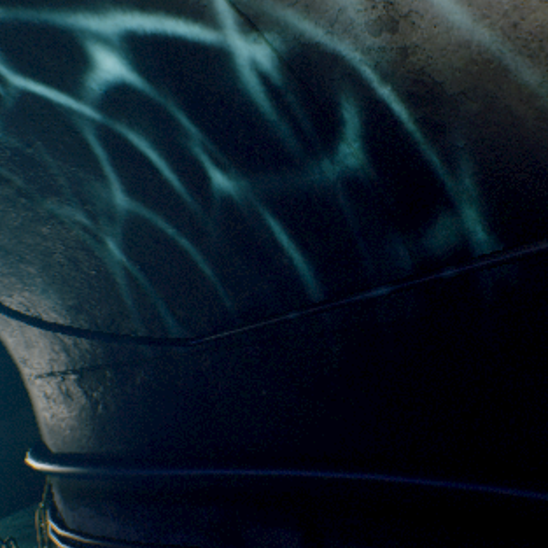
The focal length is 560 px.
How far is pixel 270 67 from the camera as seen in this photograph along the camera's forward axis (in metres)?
1.92

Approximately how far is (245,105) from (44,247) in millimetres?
1730

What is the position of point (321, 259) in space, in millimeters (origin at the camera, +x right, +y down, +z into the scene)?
(209, -56, 2310)

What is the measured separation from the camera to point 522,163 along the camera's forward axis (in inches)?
59.2

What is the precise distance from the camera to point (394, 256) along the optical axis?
208 centimetres

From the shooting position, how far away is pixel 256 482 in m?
2.82

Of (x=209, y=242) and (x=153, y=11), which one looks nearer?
(x=153, y=11)

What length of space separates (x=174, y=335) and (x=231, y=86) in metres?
1.51

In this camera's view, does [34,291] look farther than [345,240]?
Yes

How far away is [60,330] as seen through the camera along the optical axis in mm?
2932

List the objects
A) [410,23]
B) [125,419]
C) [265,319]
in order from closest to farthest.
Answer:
[410,23]
[265,319]
[125,419]

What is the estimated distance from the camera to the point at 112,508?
3.71 m

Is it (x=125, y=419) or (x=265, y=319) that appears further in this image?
(x=125, y=419)

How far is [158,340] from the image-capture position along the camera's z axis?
2.99m

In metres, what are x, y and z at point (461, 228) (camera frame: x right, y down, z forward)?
(0.63, -0.15, 1.79)

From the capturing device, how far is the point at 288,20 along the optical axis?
174cm

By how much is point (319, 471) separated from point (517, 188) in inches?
61.2

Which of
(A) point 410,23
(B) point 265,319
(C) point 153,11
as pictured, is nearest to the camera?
(A) point 410,23

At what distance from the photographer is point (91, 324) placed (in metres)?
3.46

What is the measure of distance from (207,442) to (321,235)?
1497 millimetres

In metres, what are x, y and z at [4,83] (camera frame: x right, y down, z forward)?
(-1.06, -0.77, 2.51)

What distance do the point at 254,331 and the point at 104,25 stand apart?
140cm

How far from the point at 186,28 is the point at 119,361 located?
2073 mm
